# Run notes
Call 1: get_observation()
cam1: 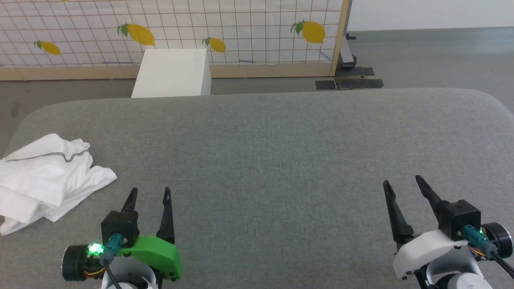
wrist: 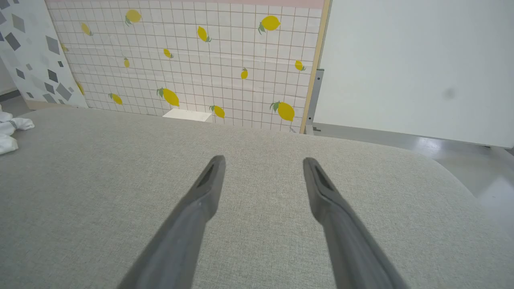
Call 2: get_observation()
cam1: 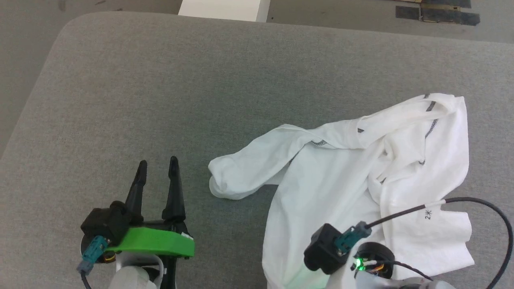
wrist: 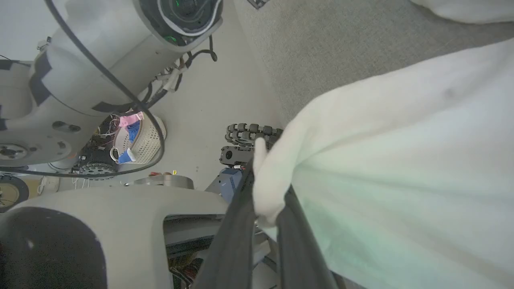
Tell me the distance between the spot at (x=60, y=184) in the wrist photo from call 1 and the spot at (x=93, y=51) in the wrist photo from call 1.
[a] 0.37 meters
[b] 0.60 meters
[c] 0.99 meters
[c]

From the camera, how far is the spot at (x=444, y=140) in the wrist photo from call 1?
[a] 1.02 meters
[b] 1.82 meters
[a]

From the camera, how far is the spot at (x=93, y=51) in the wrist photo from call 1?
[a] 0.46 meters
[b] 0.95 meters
[b]

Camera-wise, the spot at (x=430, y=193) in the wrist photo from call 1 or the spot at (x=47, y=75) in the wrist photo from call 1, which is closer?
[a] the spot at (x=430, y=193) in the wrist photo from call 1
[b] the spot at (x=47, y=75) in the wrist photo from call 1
[a]

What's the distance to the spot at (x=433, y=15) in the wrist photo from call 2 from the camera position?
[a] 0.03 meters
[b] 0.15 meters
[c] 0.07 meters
[b]

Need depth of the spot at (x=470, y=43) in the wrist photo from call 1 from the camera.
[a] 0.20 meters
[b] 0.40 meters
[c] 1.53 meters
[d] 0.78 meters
[d]

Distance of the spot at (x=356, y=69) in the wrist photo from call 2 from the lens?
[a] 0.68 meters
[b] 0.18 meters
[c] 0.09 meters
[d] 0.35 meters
[b]

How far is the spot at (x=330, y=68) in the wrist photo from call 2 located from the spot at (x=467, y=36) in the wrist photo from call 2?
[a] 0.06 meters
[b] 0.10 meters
[b]

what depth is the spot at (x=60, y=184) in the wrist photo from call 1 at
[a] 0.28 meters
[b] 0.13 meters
[a]

